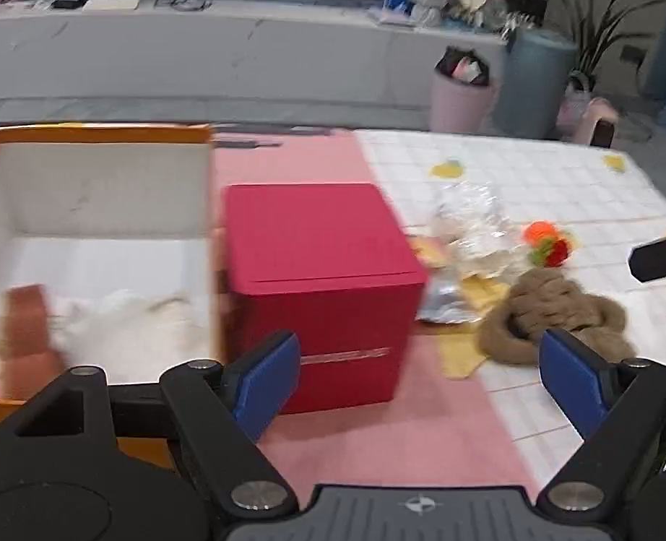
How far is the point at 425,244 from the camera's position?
498mm

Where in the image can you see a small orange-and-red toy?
[547, 241]

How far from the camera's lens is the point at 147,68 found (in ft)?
5.367

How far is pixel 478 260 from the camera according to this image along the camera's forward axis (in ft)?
1.595

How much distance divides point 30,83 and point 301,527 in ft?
6.376

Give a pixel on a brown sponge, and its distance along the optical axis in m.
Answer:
(29, 331), 0.290 m

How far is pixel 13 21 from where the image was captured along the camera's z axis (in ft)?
4.660

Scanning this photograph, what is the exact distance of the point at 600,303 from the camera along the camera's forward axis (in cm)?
43.6

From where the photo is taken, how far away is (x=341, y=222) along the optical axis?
0.351 metres

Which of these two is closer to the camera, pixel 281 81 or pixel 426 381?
pixel 426 381

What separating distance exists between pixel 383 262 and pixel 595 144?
156.4cm

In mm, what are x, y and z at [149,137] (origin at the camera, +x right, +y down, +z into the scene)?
(-160, -108, 433)

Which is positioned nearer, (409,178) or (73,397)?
(73,397)

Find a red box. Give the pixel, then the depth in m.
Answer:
(316, 284), 0.299 m

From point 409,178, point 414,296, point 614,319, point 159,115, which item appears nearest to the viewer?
point 414,296

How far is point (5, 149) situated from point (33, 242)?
92 mm

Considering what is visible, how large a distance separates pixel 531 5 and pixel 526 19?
8.5 cm

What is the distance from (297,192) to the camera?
0.374 metres

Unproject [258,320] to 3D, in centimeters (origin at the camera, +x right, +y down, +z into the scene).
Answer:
(-4.1, 2.8, 29.8)

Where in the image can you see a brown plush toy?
(555, 317)

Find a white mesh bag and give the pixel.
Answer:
(143, 324)

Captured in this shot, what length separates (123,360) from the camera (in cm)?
33.7
